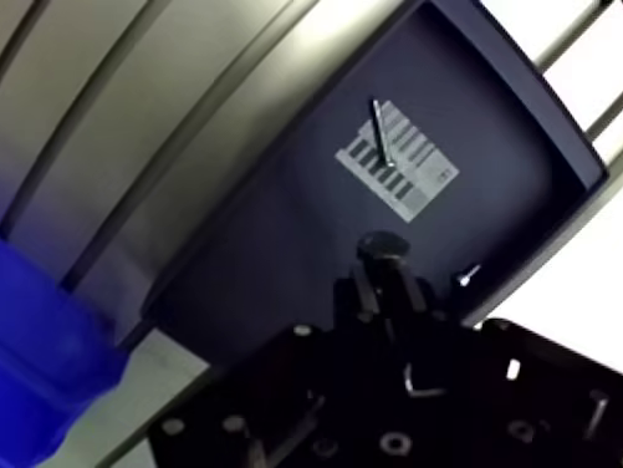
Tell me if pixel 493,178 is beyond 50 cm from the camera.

No.

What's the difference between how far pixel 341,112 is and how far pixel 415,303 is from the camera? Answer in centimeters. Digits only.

5.8

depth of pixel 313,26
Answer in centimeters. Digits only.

19.5

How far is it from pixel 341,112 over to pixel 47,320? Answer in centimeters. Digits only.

18.2

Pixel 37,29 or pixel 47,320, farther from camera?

pixel 47,320

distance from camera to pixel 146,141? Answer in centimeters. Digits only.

21.3

